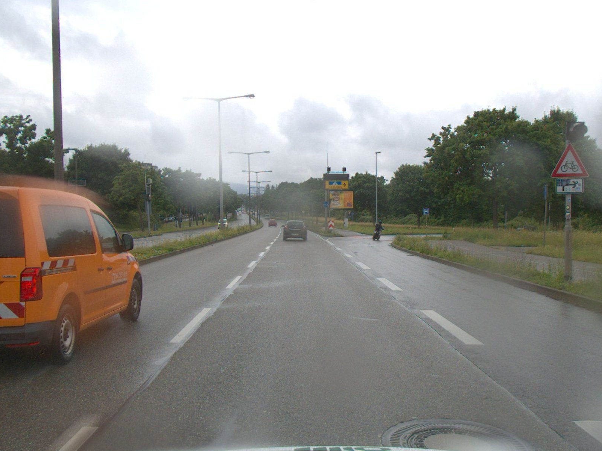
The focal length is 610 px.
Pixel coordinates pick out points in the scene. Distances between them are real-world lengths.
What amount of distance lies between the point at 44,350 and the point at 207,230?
31222 mm

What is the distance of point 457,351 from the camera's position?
23.0 ft

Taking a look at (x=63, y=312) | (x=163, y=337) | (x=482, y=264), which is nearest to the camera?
(x=63, y=312)

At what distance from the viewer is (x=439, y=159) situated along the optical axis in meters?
61.6

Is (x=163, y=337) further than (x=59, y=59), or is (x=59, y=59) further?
(x=59, y=59)

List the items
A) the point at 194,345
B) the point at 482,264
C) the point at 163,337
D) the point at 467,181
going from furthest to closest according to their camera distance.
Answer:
the point at 467,181 > the point at 482,264 > the point at 163,337 > the point at 194,345

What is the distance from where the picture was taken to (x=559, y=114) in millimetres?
66760

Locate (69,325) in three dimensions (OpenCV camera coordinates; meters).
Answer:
(-2.43, 1.00, 6.41)

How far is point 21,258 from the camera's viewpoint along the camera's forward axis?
530 cm

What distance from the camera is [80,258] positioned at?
6.83 meters

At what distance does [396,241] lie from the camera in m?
37.1

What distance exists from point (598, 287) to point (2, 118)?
57917 millimetres

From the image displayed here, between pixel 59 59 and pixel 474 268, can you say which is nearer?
pixel 59 59

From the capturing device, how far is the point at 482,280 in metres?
15.2

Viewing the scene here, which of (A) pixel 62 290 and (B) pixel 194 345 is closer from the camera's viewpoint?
(A) pixel 62 290

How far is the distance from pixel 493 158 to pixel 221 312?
167 feet

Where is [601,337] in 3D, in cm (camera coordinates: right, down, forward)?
(396, 141, 794)

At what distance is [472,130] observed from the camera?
195ft

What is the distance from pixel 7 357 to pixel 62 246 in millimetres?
1527

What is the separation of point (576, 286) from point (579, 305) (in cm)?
157

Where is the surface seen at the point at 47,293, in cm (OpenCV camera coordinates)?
(-218, 56, 526)

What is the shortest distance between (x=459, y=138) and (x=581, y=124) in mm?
18067

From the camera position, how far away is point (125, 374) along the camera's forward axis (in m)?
5.90
